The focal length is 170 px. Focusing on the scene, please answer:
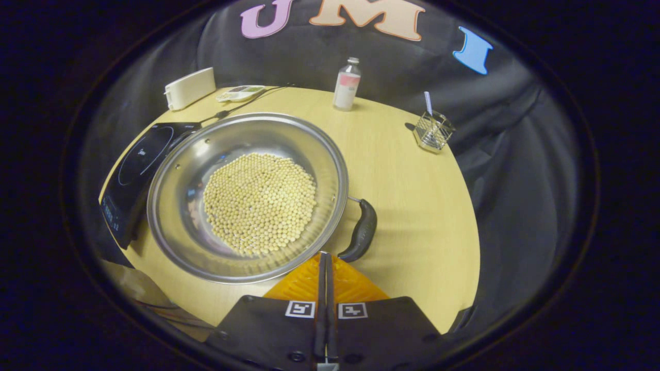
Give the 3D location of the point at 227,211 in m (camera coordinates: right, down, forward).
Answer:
(-0.143, 0.034, 0.196)

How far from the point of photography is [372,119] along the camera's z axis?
43.1cm

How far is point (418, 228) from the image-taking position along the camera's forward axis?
22.9 cm

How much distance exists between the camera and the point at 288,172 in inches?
9.78

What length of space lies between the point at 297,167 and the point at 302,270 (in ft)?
0.606

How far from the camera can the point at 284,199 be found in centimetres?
22.5

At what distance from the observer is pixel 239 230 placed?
0.183 m

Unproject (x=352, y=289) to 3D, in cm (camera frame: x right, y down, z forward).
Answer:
(1.3, 6.8, 8.2)

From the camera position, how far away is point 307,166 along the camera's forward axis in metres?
0.241

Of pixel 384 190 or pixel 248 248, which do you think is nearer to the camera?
pixel 248 248

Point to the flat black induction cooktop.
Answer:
[135,167]

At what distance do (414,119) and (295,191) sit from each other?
525 millimetres

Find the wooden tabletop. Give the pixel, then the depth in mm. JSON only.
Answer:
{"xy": [412, 206], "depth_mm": 255}

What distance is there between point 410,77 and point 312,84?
383 millimetres

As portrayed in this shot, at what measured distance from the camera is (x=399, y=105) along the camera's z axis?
0.529 metres

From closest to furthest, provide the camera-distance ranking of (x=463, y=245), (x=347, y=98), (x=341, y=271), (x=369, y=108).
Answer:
(x=341, y=271) < (x=463, y=245) < (x=347, y=98) < (x=369, y=108)

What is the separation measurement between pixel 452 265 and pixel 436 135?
13.04 inches

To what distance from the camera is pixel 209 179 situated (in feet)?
0.710

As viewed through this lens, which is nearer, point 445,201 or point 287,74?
point 445,201
